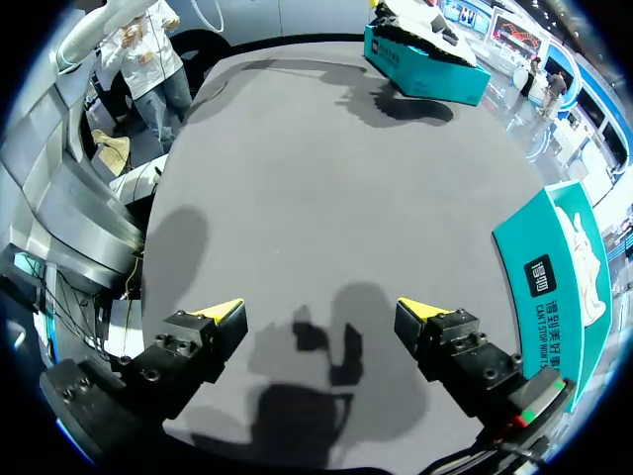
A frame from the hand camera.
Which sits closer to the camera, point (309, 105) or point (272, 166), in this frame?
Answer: point (272, 166)
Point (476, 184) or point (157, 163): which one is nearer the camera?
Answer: point (476, 184)
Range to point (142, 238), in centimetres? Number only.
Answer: 53
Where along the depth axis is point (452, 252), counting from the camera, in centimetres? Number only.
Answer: 27
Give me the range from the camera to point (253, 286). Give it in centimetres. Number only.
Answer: 26
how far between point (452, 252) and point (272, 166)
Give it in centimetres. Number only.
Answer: 32
